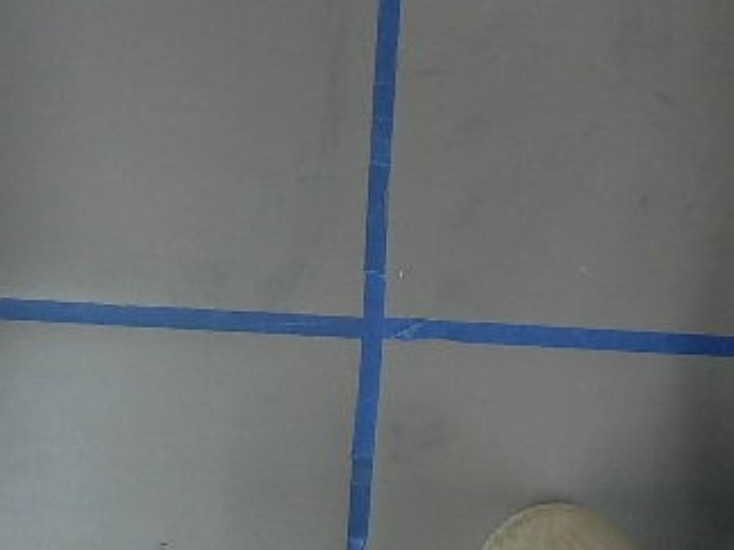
Let me know the depth of the spot at x=126, y=248.
(A) 11.5cm
(B) 23.8cm
(C) 49.1cm
(D) 5.6cm
(C)
So how far is the spot at x=539, y=137 from the spot at x=489, y=180?
(A) 1.0cm
(B) 3.0cm
(C) 1.7cm
(D) 5.4cm
(B)
Along the viewing direction, how far away is the spot at x=569, y=435?
(A) 18.4cm
(B) 84.5cm
(C) 50.8cm
(D) 30.5cm
(C)
Can you tell if the spot at x=539, y=137 is more than 39cm away from the camera?
(A) Yes
(B) No
(A)
What's the camera depth reading for the spot at x=489, y=180?
(A) 143.6cm
(B) 243.7cm
(C) 49.9cm
(D) 84.6cm
(C)
How far is the spot at x=491, y=380 from where the picture was taken?
(A) 50.4cm
(B) 23.0cm
(A)
